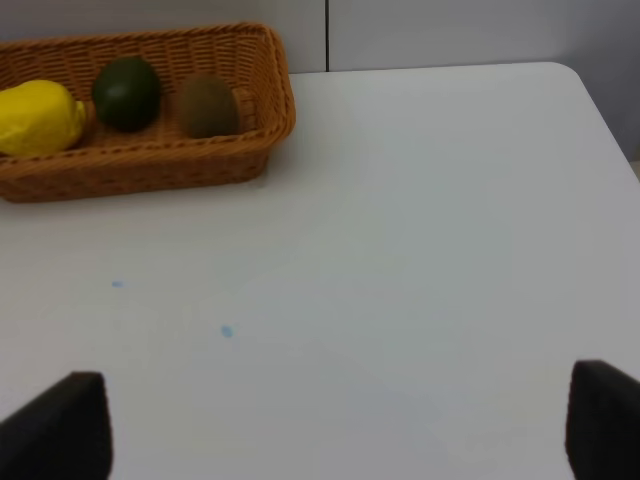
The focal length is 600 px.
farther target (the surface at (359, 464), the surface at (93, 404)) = The surface at (359, 464).
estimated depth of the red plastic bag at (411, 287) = Red plastic bag not visible.
